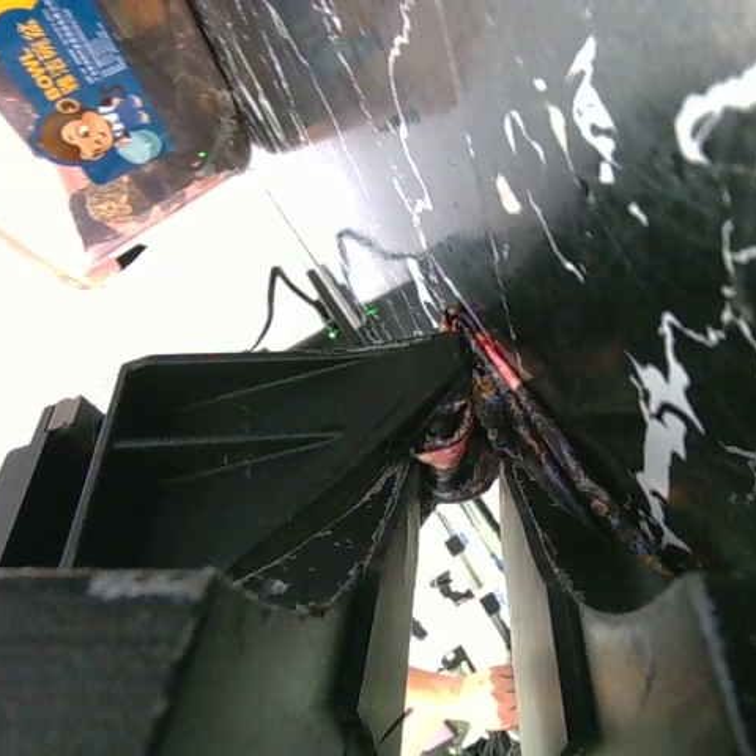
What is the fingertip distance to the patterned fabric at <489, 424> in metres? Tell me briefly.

It's 0.012 m.

